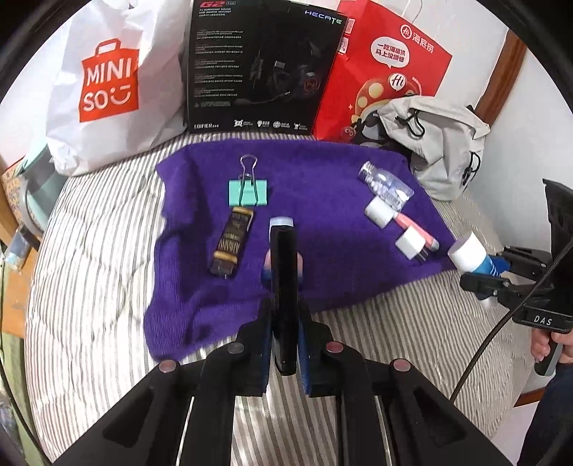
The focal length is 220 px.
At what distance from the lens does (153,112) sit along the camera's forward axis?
0.213 m

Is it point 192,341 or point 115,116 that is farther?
point 115,116

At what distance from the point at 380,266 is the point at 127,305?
0.866ft

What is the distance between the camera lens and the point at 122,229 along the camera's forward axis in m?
0.199

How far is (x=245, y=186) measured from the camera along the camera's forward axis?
0.749ft

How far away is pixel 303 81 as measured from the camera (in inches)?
10.32

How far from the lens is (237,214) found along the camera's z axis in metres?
0.216

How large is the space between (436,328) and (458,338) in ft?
0.165

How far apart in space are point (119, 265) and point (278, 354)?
0.184 m

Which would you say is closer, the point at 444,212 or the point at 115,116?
the point at 115,116

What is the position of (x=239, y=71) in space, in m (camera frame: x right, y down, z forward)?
(-0.062, -0.249, 0.231)

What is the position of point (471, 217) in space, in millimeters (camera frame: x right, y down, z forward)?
(422, -70, 354)

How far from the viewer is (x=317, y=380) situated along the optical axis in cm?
6.6

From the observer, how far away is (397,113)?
0.861ft

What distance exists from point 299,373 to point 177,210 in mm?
177

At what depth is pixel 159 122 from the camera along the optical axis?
239 millimetres

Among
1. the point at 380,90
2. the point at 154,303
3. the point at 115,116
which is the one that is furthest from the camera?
the point at 380,90
